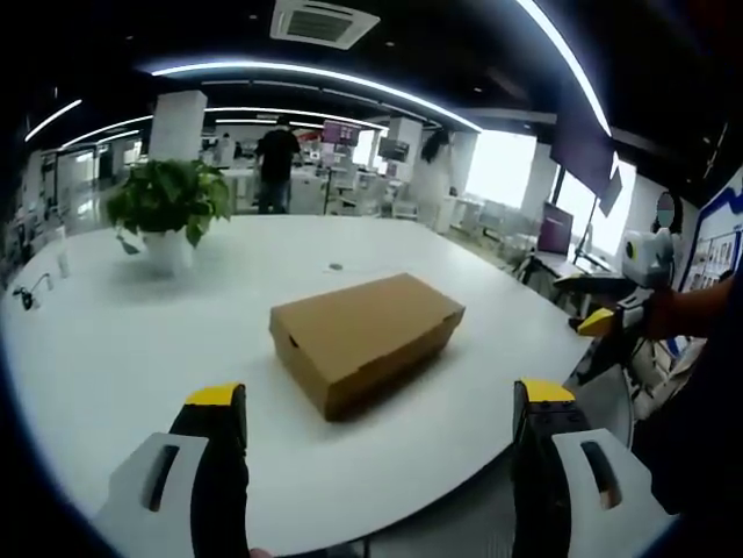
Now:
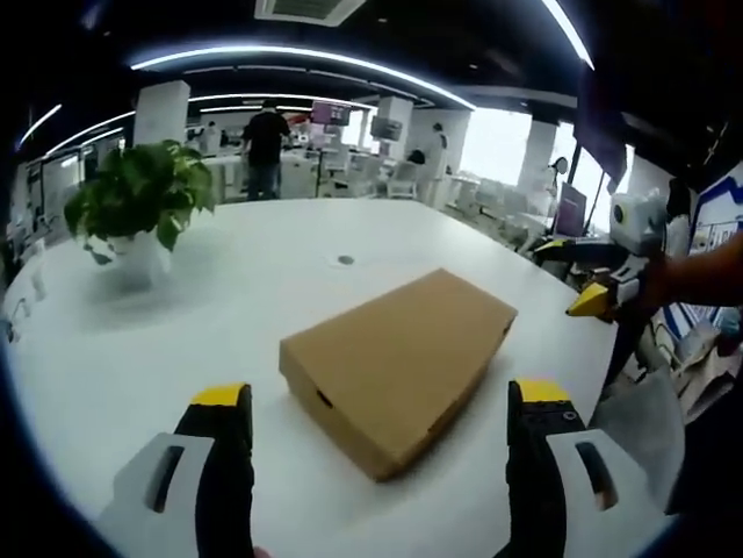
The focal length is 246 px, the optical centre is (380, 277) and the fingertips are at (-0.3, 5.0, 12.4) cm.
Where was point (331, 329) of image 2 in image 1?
[308, 303]
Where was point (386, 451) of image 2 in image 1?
[326, 373]
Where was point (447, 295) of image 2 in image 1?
[404, 291]
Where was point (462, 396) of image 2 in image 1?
[396, 358]
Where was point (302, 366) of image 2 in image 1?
[282, 322]
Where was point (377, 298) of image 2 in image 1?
[349, 287]
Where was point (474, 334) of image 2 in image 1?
[416, 317]
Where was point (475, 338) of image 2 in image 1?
[416, 320]
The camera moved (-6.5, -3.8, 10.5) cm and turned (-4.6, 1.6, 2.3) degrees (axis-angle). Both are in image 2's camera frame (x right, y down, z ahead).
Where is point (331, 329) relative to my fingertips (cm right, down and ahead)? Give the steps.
Match in image 1: (308, 303)
Lens distortion: small
Without the rotation = (308, 303) rotated by (4.6, -1.6, -2.3) degrees = (302, 286)
Shift in y = 286 - 329 = -43 px
Pixels from centre = 286 - 277 = 9 px
Depth = (focal length × move down - pixels from centre × move ahead) / shift = (246 × (-3.8) - 9 × 10.5) / (-43) = (-934.8 - 94.5) / (-43) = -1029.3 / (-43) = 23.9 cm
Right of the camera ≈ -5.0 cm
Down from the camera ≈ 5.3 cm
From the fingertips = (right, down, depth) - fingertips = (-5.0, 5.3, 23.9) - (-0.3, 5.0, 12.4) = (-4.7, 0.3, 11.5) cm
Would closing now pinch that exact spot? no
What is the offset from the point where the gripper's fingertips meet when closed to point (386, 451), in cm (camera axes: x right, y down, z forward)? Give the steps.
Match in image 1: (326, 373)
Lens distortion: too large to triangulate
Depth by eye ≈ 14.5 cm
Right of the camera ≈ 0.4 cm
Down from the camera ≈ 12.6 cm
From the fingertips = (right, down, depth) - fingertips = (0.4, 12.6, 14.5) - (-0.3, 5.0, 12.4) = (0.7, 7.6, 2.1) cm
Would closing now pinch that exact spot? no
